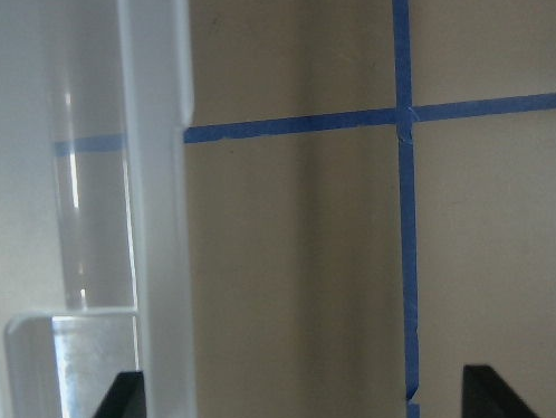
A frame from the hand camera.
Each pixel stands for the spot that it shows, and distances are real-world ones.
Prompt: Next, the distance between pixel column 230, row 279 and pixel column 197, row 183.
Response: 6.8 centimeters

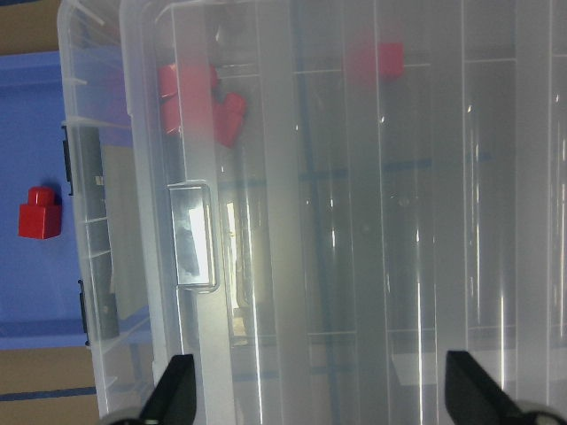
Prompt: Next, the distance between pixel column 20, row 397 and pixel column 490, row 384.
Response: 58.7 centimeters

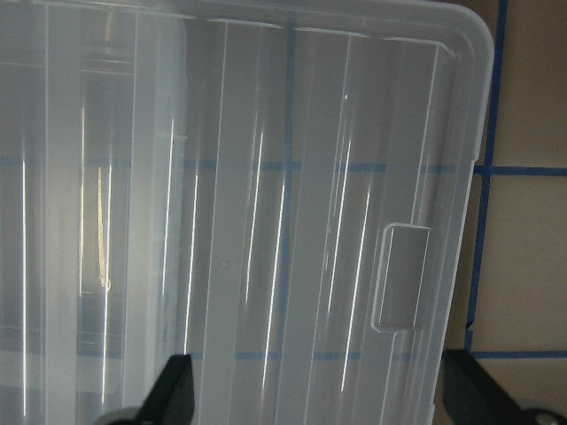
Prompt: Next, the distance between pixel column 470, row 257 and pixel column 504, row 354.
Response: 14.3 centimeters

